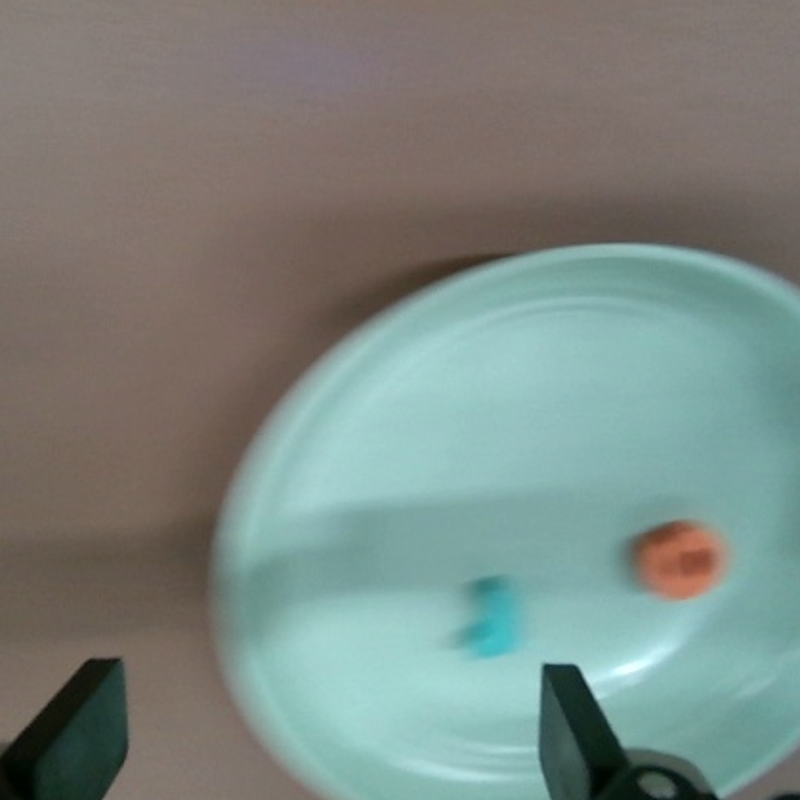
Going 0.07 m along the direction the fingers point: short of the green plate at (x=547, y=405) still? No.
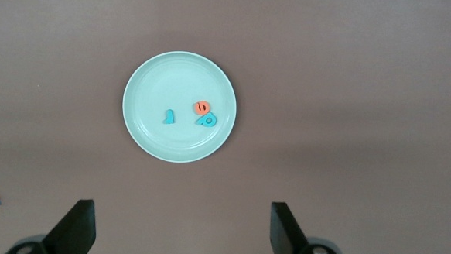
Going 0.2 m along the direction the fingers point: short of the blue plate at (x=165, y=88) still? Yes.
